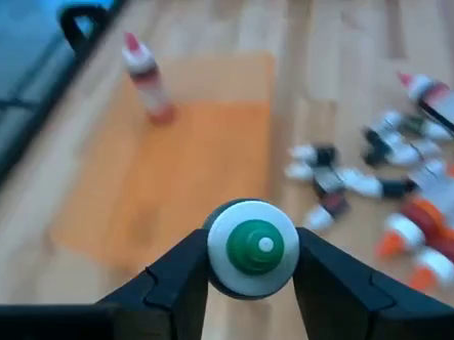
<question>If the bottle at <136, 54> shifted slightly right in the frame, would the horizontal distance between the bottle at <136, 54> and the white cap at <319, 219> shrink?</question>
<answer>yes</answer>
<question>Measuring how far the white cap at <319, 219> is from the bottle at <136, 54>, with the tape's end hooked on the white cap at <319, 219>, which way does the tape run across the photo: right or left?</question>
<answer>left</answer>
